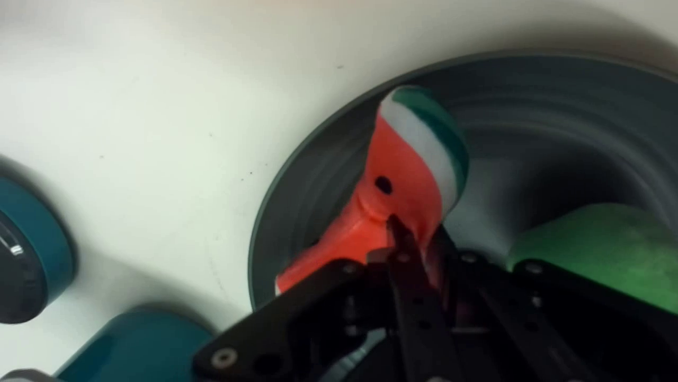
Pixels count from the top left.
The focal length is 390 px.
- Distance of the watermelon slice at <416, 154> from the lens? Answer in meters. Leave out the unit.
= 0.134
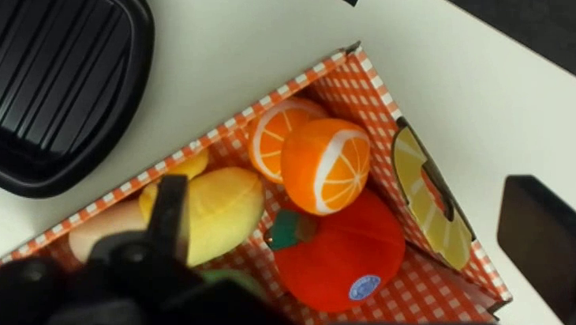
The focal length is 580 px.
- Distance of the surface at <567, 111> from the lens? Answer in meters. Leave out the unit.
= 0.422
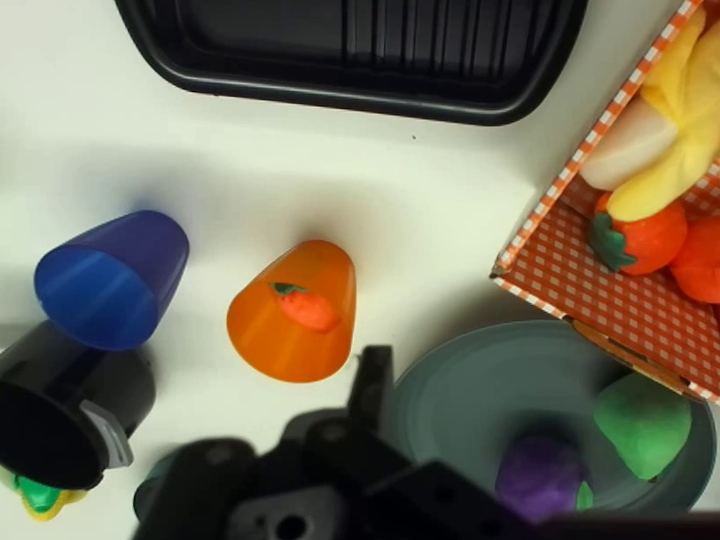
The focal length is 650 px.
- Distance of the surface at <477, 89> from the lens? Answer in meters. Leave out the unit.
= 0.372
